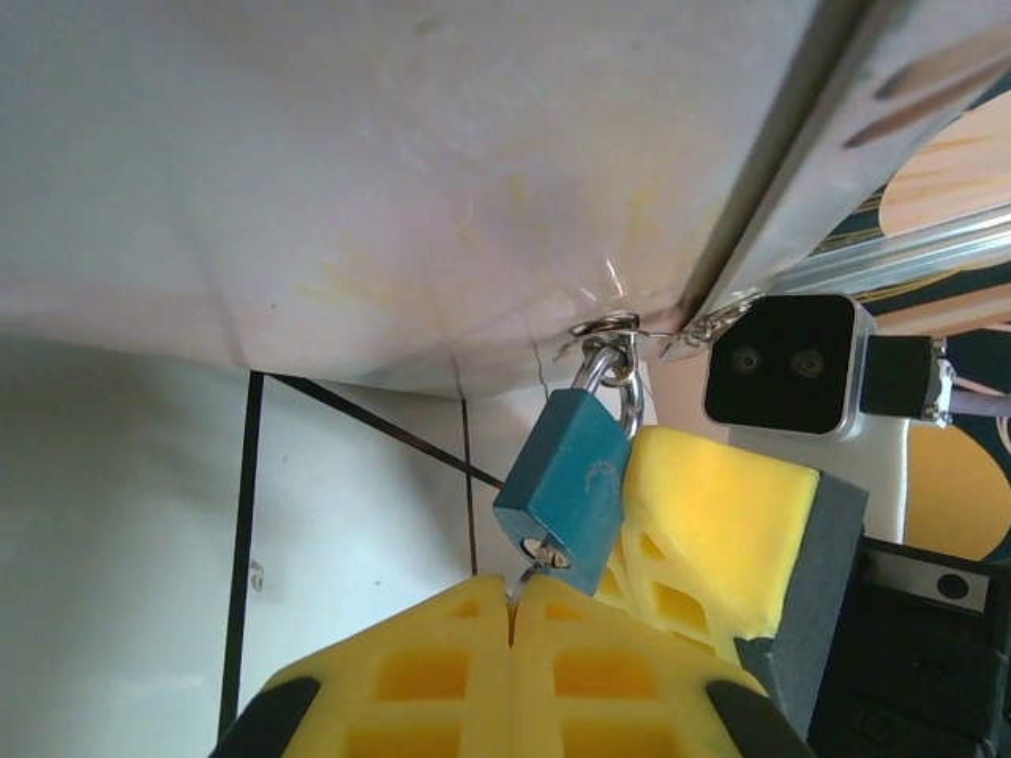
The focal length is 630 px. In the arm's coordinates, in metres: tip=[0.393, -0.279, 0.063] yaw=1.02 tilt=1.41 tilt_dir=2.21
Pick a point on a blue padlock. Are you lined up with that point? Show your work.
Blue padlock: at (572, 482)
Spot straight below the gripper: (235, 650)
Error right in the image ≈ -0.005 m (measured parallel to the ground, though from here the point appears right of the landing spot)
Error up in the image ≈ 0.017 m
Image right, in the arm's axes = (cos(yaw), sin(yaw)) = (cos(1.02), sin(1.02)) = (0.523, 0.852)
Image up, in the arm's axes = (-sin(yaw), cos(yaw)) = (-0.852, 0.523)
Move = error right × image right + error up × image up = -0.005 × (0.523, 0.852) + 0.017 × (-0.852, 0.523) = (-0.017, 0.005) m
Target = tip + move = (0.393, -0.279) + (-0.017, 0.005) = (0.376, -0.274) m
Length of the move = √((-0.017)² + 0.005²) = 0.018 m
Lined up (within 0.02 m)? 0.018 < 0.02, so yes
